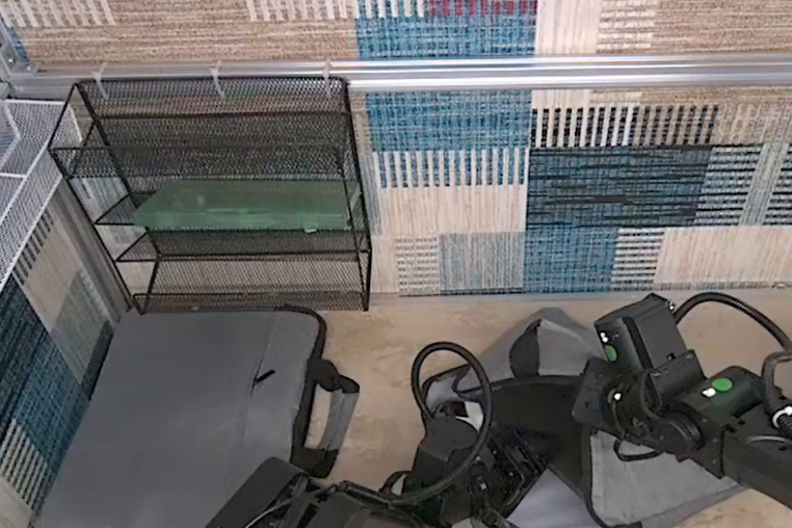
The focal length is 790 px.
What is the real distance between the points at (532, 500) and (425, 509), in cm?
20.0
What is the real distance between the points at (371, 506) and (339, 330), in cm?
58.1
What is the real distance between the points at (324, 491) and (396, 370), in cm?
54.2
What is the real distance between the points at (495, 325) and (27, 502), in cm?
67.4
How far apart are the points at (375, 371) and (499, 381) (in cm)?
30.2
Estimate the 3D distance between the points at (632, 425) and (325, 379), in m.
0.536
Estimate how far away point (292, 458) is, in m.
1.024
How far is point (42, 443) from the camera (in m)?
1.042
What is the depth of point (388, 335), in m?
1.203
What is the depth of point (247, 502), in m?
0.589
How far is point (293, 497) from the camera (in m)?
0.624
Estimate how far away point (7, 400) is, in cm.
97.0
